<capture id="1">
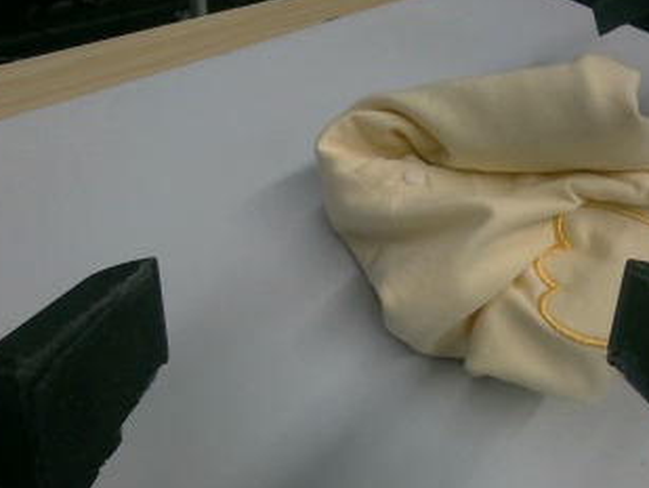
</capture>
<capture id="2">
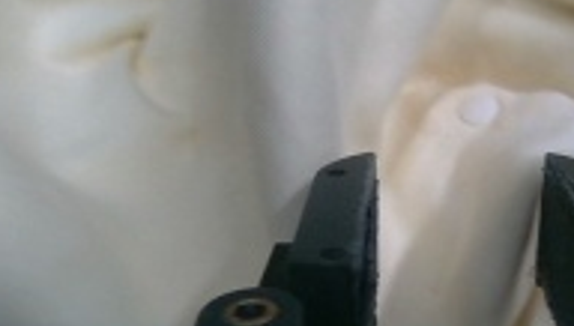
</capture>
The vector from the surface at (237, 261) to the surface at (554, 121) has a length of 7cm.
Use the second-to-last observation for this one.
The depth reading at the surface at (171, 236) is 22cm.
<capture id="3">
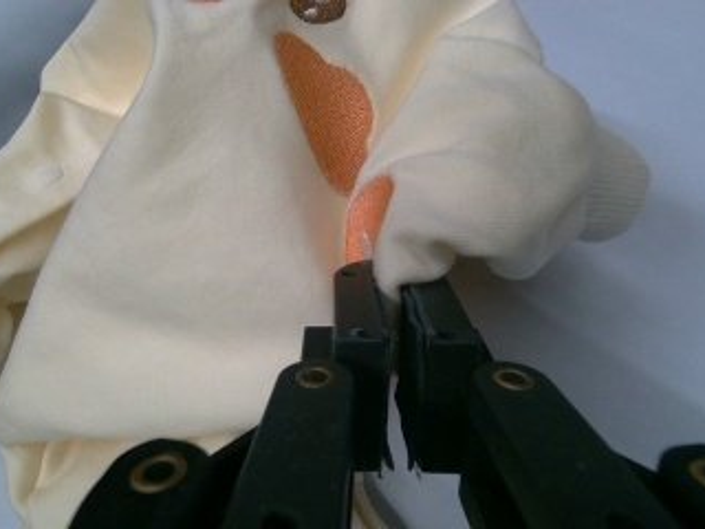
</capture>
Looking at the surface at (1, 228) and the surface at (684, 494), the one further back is the surface at (1, 228).
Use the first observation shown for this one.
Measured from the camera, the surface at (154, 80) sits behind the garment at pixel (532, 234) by 13cm.
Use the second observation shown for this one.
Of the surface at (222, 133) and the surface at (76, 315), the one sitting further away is the surface at (222, 133).
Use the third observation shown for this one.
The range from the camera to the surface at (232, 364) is 13cm.
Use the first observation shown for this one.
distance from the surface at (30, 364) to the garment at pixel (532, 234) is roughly 16cm
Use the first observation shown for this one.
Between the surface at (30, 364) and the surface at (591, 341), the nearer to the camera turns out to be the surface at (30, 364).
